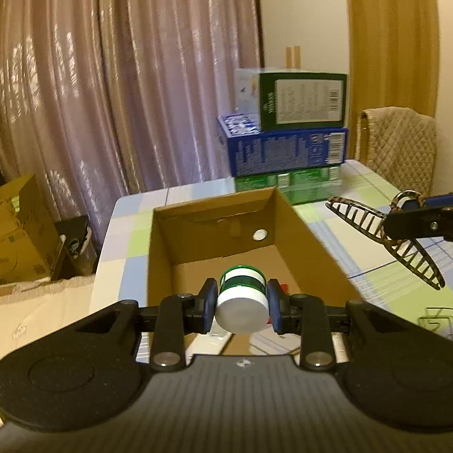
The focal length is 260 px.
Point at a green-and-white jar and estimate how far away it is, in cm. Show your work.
Pixel: (242, 305)
Edges: (217, 299), (266, 299)
Span in the image = 266 - 217 = 49 px
Real span ≈ 2.5 cm
Depth = focal length · real span / span in the image = 260 · 2.5 / 49 = 13.3 cm
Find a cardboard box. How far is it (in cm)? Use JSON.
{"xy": [200, 238], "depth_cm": 45.9}
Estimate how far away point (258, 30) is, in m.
1.183
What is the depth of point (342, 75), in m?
0.466
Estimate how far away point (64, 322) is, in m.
0.644
